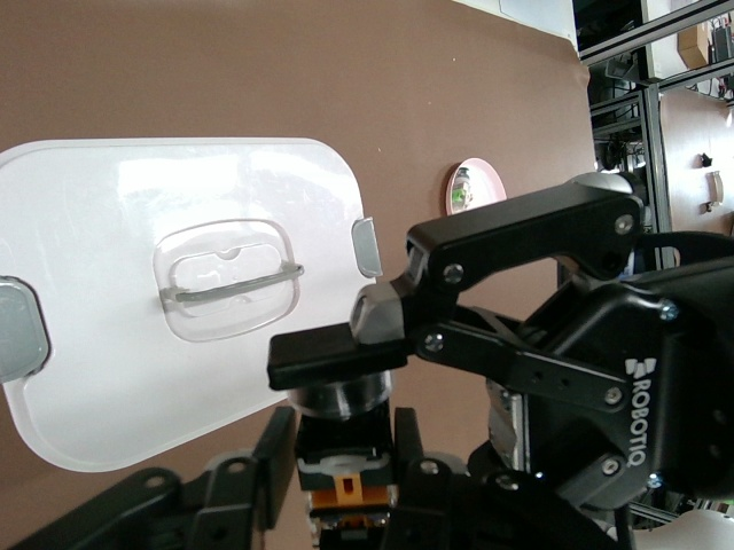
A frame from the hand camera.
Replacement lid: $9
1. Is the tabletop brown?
Yes, the tabletop is brown.
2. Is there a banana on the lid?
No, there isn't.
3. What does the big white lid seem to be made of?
It seems to be made of plastic.
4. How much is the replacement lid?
$9
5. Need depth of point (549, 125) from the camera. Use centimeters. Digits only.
107.9
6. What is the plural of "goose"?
Geese
